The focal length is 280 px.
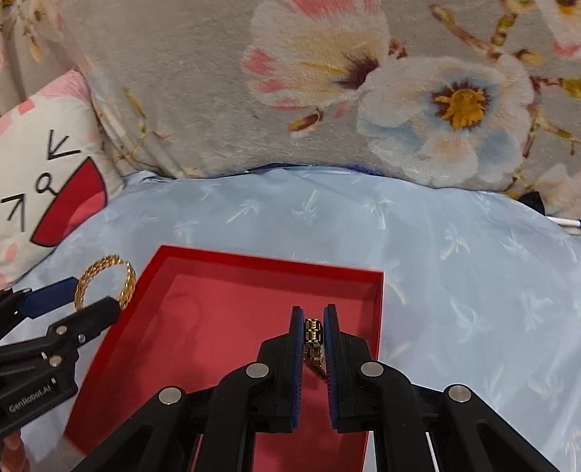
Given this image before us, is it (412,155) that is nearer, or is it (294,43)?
(294,43)

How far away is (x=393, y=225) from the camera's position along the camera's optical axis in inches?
12.14

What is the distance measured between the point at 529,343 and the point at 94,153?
71.2 cm

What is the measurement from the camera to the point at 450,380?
0.193m

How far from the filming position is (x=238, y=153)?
0.435 m

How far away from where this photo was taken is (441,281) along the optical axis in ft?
0.838

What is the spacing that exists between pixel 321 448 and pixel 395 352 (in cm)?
10.7

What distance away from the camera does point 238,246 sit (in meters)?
0.333

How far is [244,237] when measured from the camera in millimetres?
341

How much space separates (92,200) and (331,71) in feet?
1.472

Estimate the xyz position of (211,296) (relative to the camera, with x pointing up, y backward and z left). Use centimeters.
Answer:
(-6.5, -29.6, 8.7)

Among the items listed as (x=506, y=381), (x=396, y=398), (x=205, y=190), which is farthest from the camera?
(x=205, y=190)

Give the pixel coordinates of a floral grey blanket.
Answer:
[358,53]

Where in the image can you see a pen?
[573,223]

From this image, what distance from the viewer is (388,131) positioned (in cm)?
32.2

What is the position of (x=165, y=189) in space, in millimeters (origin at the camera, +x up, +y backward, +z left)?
(81, -450, 217)

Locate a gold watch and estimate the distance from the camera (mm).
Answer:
[314, 341], 116 mm

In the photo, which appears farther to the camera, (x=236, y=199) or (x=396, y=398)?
(x=236, y=199)

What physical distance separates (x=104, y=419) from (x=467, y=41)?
20.39 inches

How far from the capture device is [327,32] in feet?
0.784
